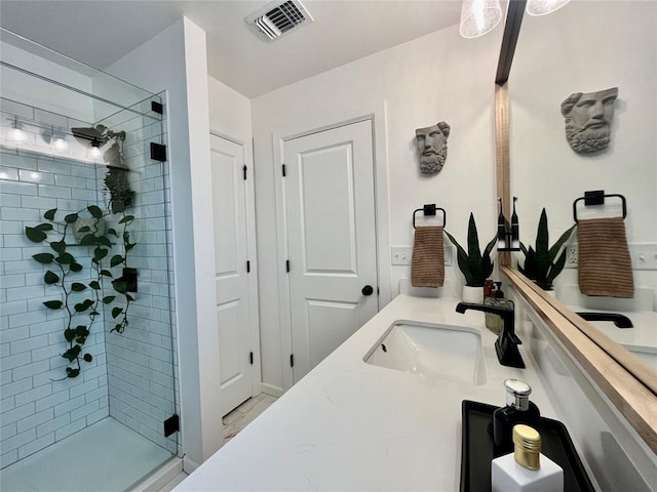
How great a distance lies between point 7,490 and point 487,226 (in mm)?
2869

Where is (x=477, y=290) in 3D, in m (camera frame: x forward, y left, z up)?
(1.33, -0.75, -0.22)

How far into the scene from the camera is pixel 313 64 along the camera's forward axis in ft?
6.03

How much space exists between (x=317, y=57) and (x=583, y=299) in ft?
6.36

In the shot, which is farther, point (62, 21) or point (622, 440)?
point (62, 21)

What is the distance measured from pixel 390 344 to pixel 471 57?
1622mm

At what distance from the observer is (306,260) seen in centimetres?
206

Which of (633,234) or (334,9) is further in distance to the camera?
(334,9)

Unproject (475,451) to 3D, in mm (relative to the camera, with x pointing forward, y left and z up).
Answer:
(447, -250, -349)

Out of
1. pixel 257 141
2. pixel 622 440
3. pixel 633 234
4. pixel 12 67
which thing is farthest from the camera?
pixel 257 141

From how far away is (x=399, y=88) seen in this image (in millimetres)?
1687

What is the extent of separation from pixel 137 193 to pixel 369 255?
1.51 m

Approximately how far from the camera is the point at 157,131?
1.51m

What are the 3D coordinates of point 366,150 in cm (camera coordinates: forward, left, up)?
(180, -26, 65)

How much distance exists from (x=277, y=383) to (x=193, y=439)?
83 cm

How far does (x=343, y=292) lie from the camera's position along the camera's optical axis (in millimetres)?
1915

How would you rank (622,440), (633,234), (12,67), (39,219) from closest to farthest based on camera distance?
(622,440) < (633,234) < (12,67) < (39,219)

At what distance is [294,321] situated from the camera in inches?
83.5

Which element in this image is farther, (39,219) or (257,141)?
(257,141)

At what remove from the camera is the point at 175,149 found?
144 cm

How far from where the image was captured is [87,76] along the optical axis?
1.76 metres

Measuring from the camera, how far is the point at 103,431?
1728mm

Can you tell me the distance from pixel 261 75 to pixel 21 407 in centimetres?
258
